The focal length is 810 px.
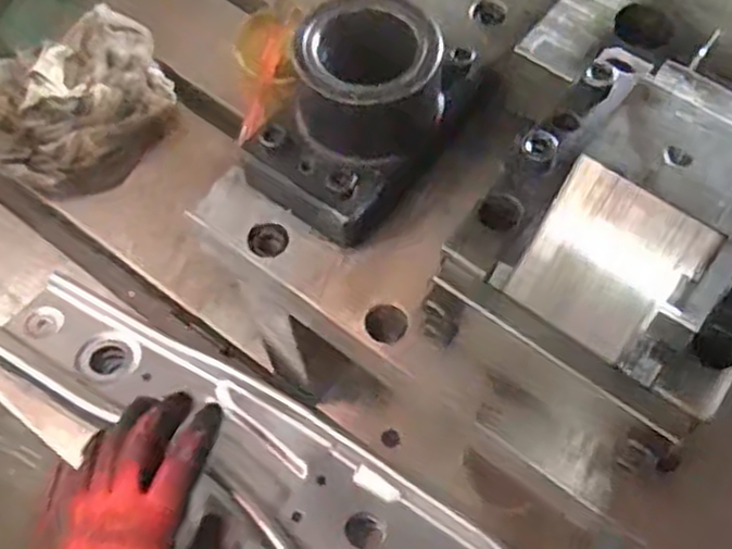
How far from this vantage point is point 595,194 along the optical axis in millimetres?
319

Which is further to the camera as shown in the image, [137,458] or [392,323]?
[137,458]

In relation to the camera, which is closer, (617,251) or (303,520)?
(617,251)

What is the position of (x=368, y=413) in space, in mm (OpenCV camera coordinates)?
(3, 98, 576)

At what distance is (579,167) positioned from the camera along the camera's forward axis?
32.1 cm

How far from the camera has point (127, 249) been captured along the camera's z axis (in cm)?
70.1

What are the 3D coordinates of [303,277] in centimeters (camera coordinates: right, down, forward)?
(-3.1, 0.1, 41.3)

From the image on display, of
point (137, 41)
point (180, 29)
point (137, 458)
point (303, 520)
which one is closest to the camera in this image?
point (137, 458)

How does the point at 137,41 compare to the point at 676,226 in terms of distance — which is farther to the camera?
the point at 137,41

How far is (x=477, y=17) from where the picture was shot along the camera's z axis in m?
0.488

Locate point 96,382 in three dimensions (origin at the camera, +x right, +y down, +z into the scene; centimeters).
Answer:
(-19.7, 7.8, 60.9)

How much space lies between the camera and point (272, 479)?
1.802 feet

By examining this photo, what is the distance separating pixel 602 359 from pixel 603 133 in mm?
92

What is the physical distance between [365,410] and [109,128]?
342mm

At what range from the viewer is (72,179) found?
0.713 meters

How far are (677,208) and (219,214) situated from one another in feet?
0.766

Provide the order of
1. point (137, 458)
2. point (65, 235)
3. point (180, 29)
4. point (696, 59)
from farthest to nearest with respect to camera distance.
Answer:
point (180, 29) > point (65, 235) > point (137, 458) > point (696, 59)

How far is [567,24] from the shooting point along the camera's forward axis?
0.416 m

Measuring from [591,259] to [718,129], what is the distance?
0.244ft

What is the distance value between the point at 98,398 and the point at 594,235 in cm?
42.3

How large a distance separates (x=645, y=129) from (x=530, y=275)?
7.5 centimetres

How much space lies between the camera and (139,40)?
2.557 feet

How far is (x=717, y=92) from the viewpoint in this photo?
34.1 centimetres
